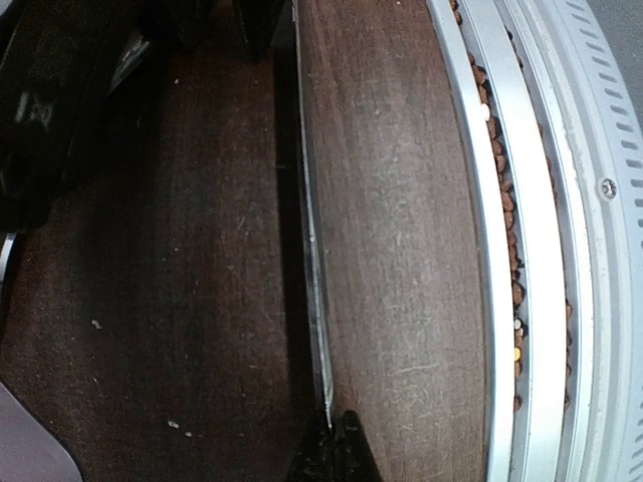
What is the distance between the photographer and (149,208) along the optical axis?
0.386 ft

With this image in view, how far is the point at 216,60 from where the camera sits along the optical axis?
125mm

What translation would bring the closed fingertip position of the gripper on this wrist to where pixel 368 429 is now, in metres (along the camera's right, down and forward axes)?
(0.013, 0.014, 0.022)

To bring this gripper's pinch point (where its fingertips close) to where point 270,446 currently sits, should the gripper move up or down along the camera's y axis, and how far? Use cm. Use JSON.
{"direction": "down", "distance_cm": 2.1}

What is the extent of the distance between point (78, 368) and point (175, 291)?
60 mm

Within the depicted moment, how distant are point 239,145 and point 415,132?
0.227 feet

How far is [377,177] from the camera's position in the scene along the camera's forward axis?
0.407 ft

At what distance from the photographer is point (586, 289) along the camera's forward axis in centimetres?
12.4

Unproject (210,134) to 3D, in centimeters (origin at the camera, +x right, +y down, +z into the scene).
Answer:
(-4.7, -4.6, 12.2)

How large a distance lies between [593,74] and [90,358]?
288mm

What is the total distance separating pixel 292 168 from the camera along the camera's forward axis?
12.2 cm

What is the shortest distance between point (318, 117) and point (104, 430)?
0.517ft

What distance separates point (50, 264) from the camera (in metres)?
0.113

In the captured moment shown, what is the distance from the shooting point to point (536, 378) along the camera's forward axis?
0.120 metres

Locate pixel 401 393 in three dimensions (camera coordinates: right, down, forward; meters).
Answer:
(0.026, 0.053, 0.117)

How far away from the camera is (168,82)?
12.3 centimetres

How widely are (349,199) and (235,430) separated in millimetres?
97

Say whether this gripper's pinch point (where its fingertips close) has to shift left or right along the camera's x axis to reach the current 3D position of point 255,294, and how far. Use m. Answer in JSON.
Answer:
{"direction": "left", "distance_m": 0.028}

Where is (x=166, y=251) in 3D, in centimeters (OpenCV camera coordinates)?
(-6.2, 0.0, 11.7)

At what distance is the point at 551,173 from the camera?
12.9 cm

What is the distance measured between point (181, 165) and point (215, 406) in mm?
93

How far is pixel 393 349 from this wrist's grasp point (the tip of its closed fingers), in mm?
37
